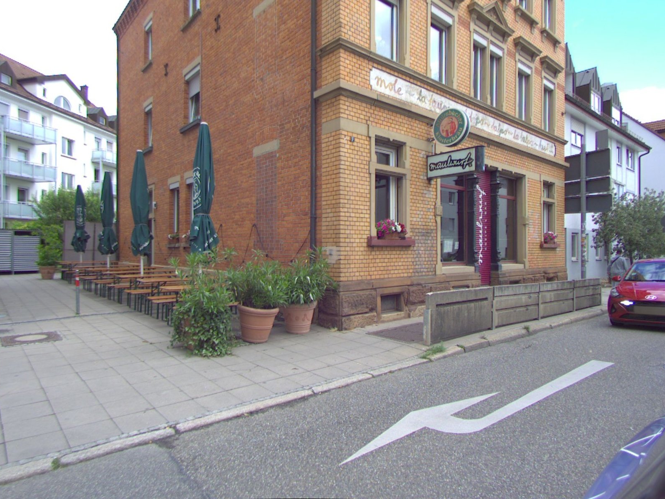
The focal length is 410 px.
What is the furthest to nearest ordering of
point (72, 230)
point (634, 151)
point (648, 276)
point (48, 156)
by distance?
point (48, 156), point (634, 151), point (72, 230), point (648, 276)

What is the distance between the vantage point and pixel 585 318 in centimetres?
1035

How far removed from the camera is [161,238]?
1452 centimetres

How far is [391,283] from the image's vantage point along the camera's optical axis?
8.56 metres

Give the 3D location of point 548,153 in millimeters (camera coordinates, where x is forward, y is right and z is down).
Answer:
(13870, 6964, -2981)

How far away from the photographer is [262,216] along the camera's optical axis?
31.6ft

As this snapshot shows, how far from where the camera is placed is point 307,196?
8.42 metres

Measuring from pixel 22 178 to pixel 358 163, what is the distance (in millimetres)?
35767

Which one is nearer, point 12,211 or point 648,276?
point 648,276

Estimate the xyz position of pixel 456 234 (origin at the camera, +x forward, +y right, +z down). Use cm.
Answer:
(1101, 320, -38)

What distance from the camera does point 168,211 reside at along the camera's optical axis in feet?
46.1

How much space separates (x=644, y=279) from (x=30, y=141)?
40868 mm

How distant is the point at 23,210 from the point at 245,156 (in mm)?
30036

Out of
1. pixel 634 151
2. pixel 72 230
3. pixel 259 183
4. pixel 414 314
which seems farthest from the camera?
pixel 634 151

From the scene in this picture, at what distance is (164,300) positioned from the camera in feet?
24.5

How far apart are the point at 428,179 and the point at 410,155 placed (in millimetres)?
812

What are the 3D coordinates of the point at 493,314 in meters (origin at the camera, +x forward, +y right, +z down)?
(8.00, 3.01, 1.17)

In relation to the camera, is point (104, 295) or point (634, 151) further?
point (634, 151)

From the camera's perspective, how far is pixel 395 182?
913cm

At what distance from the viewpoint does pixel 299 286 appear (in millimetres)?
7087

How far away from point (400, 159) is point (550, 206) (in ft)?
27.3

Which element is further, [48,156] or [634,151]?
[48,156]

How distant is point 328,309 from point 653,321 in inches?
262
